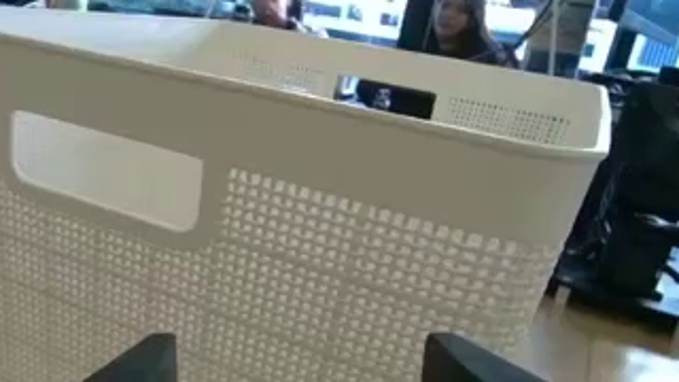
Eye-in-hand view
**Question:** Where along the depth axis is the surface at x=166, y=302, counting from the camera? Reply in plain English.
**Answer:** From the viewpoint of this photo, the surface at x=166, y=302 is 0.197m away.

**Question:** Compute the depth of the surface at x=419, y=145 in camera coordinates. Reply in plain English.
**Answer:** The estimated depth of the surface at x=419, y=145 from the camera is 0.160m.

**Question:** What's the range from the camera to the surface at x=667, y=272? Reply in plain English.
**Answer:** The distance between the lens and the surface at x=667, y=272 is 0.746m.

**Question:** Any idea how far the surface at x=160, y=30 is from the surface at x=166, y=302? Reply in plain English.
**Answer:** The distance from the surface at x=160, y=30 to the surface at x=166, y=302 is 0.328m.

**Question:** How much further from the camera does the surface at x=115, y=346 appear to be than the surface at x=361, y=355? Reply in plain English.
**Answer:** Depth-wise, the surface at x=115, y=346 exceeds the surface at x=361, y=355 by 0.027m.

